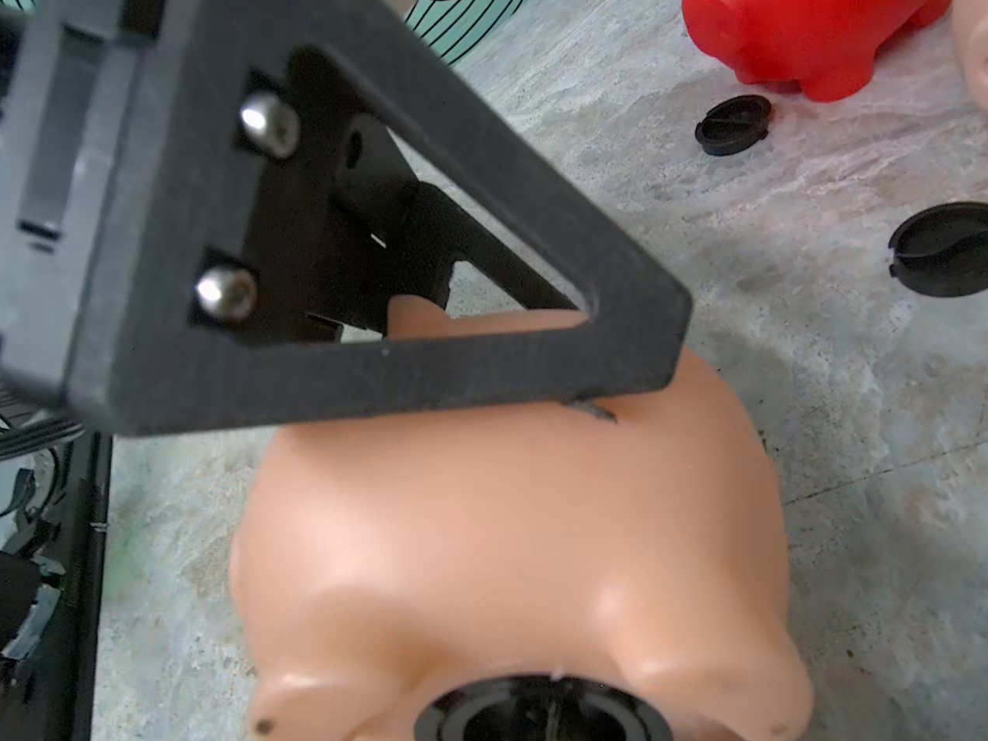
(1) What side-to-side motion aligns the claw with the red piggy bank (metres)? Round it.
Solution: Right: 0.09 m
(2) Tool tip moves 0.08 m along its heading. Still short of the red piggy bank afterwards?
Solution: Yes
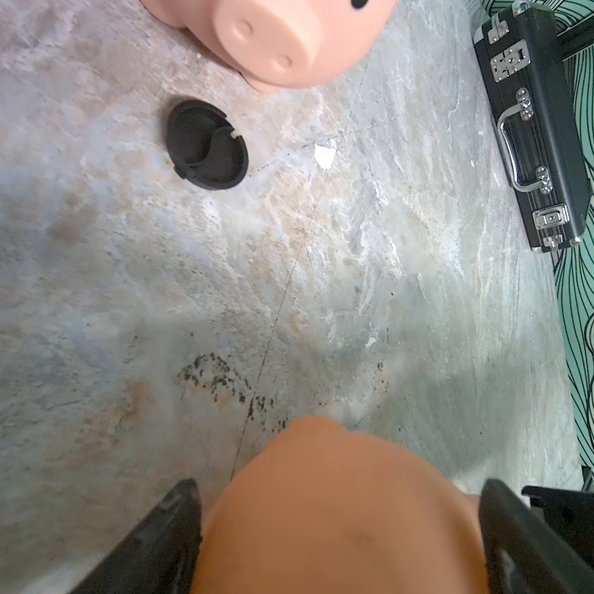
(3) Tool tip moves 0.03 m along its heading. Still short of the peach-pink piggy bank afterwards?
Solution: Yes
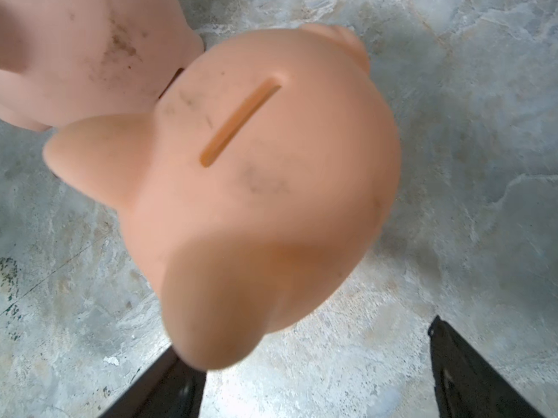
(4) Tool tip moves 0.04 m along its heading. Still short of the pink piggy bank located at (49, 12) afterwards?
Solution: Yes
